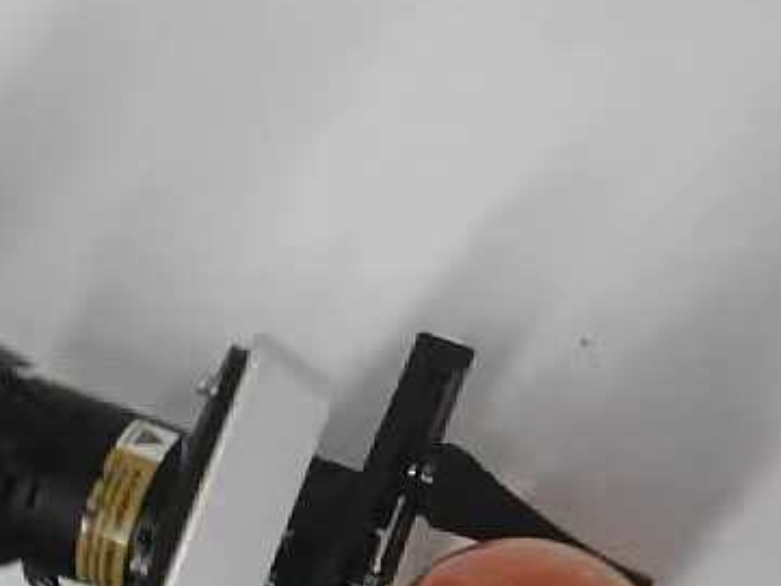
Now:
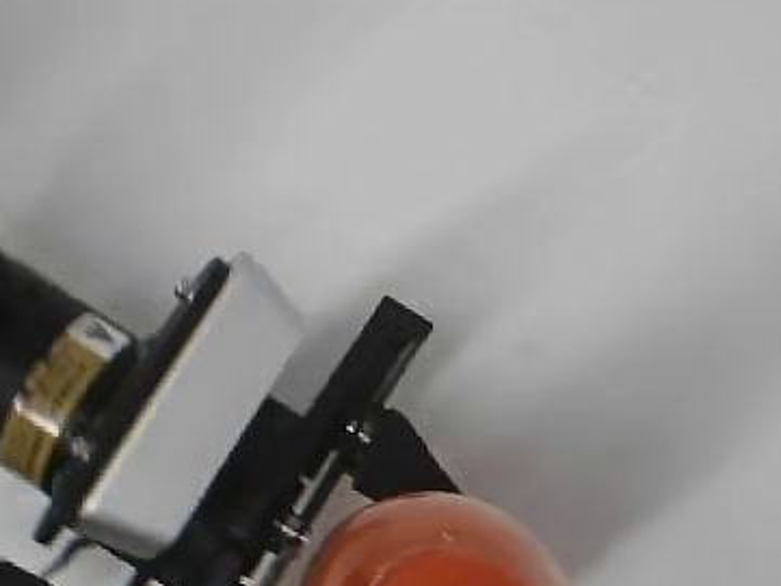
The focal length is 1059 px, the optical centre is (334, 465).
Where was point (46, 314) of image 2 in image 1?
[95, 432]
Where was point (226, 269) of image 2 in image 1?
[243, 356]
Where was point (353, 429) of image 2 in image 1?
[414, 471]
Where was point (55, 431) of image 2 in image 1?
[123, 541]
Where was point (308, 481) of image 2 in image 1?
[382, 532]
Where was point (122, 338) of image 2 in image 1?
[171, 437]
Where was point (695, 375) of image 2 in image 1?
[763, 328]
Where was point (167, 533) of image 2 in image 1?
out of view
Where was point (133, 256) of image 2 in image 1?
[175, 344]
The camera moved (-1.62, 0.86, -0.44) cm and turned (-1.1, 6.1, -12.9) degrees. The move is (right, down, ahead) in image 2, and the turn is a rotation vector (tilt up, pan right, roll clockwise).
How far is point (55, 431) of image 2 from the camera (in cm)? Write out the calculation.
Same point in image 1: (123, 541)
Lens distortion: small
Without the rotation = (123, 541) rotated by (1.1, -6.1, 12.9) degrees = (-6, 459)
Disparity in x = -6 - 55 = -61 px
Pixels from centre = -6 - 334 = -340 px
Depth = (focal length * move right - pixels from centre * move ahead) / disparity = (1059 * (-1.62) - (-340) * (-0.44)) / (-61) = (-1715.58 - 149.6) / (-61) = -1865.18 / (-61) = 30.6 cm
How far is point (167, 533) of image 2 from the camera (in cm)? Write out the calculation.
Same point in image 1: out of view, so can't triangulate
Depth by eye ≈ 24.5 cm
